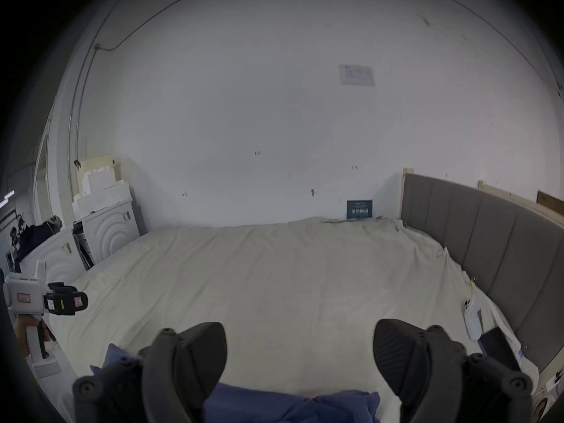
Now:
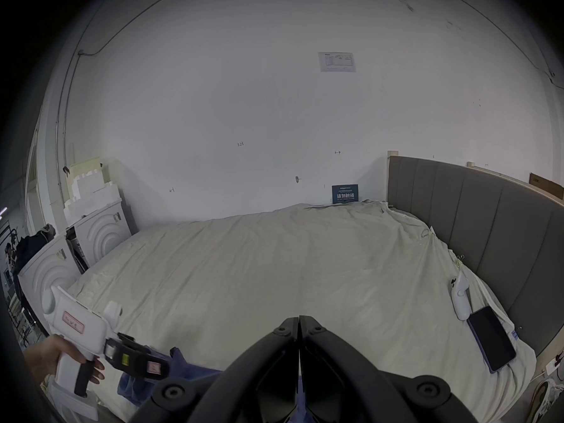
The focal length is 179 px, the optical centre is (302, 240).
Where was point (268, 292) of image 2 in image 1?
[287, 308]
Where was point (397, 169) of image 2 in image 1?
[413, 187]
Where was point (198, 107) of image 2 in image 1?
[216, 112]
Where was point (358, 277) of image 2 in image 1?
[377, 297]
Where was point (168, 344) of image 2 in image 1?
hidden
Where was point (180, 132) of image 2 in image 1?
[196, 136]
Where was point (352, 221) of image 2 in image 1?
[368, 238]
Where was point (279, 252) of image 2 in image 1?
[296, 266]
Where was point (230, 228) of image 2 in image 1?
[244, 238]
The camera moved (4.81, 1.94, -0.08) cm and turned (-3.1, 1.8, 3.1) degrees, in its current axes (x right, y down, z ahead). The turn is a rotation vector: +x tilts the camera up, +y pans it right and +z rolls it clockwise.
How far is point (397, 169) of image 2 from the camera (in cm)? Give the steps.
Same point in image 1: (413, 187)
Lens distortion: too large to triangulate
Depth by eye ≈ 85.1 cm
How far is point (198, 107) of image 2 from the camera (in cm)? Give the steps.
Same point in image 1: (216, 112)
Lens distortion: too large to triangulate
Depth by eye ≈ 86.8 cm
